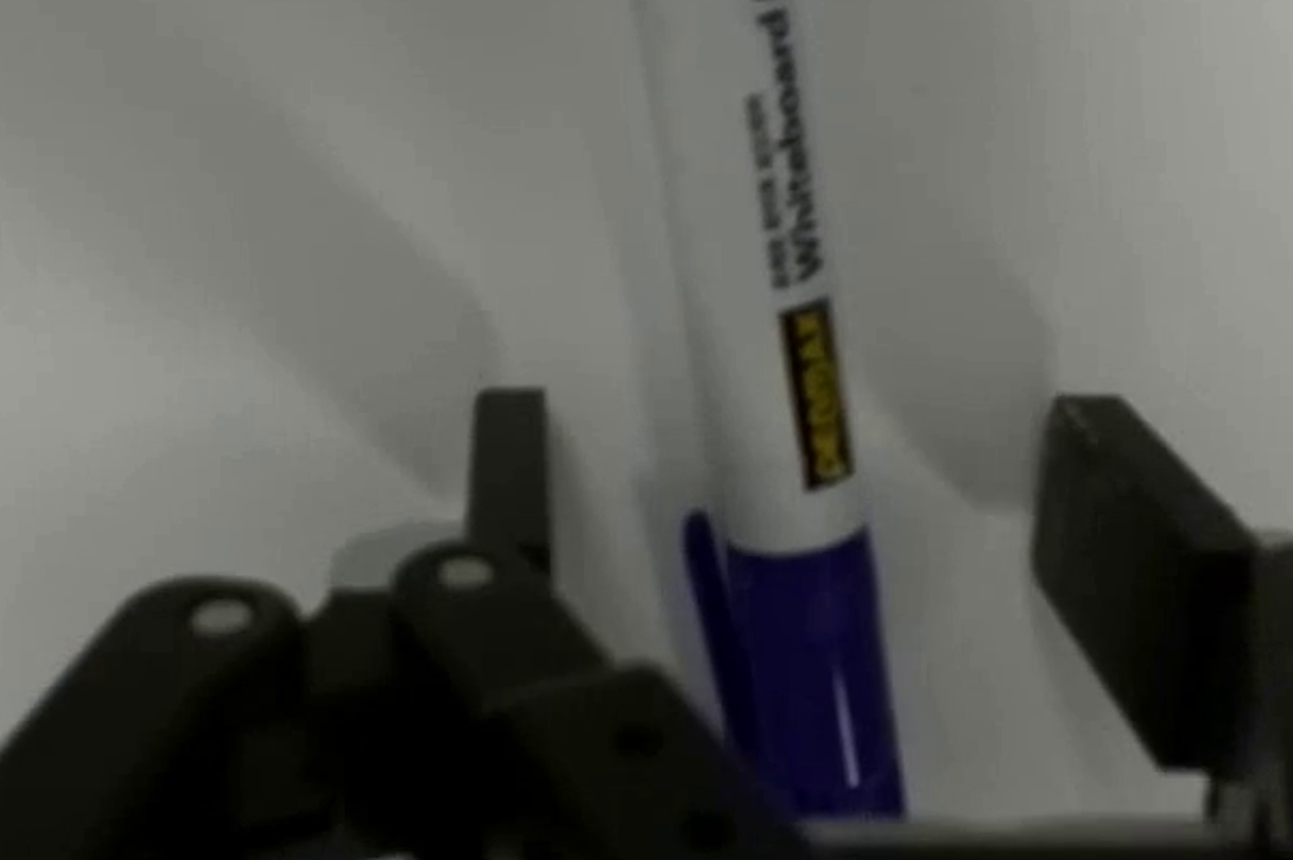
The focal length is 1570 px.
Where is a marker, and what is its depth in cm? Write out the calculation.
Location: (786, 567)
Endpoints: (669, 208), (816, 188)
Apparent size = sqrt((816 - 669)^2 + (208 - 188)^2) = 148 px
Physical size ≈ 1.5 cm
Depth = focal length * physical size / apparent size = 1570 * 1.5 / 148 = 15.9 cm
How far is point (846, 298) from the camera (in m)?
0.17
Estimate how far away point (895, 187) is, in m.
0.17
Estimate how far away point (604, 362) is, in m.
0.17
